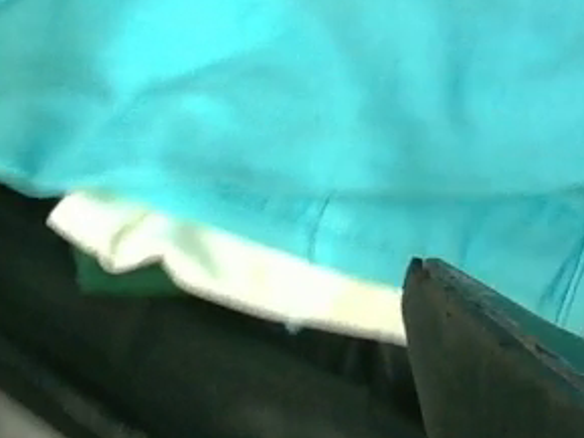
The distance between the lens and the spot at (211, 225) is 25.0 cm.
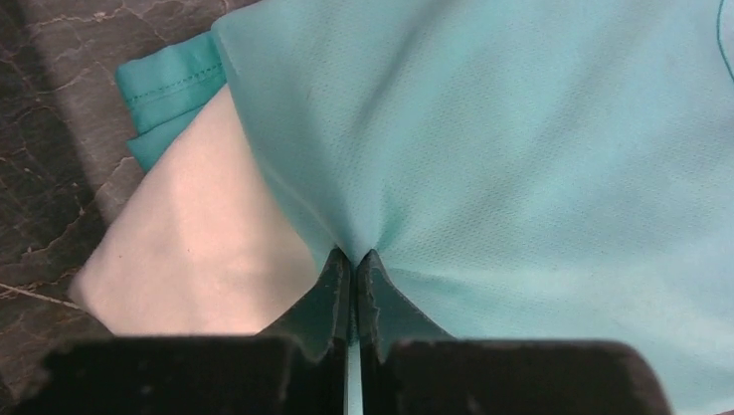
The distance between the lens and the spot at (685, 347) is 19.4 cm.
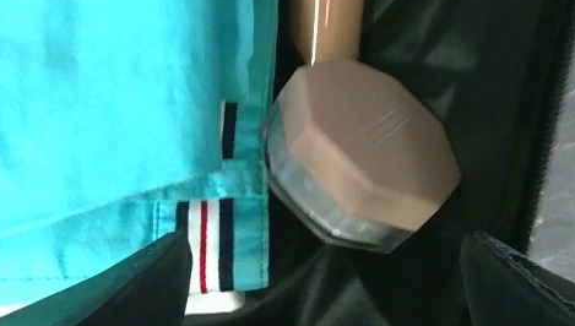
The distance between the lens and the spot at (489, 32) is 18.7 cm.
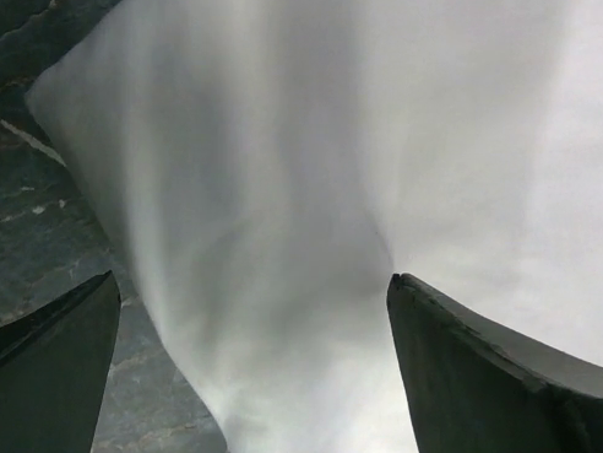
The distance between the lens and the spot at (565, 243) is 18.7 cm.
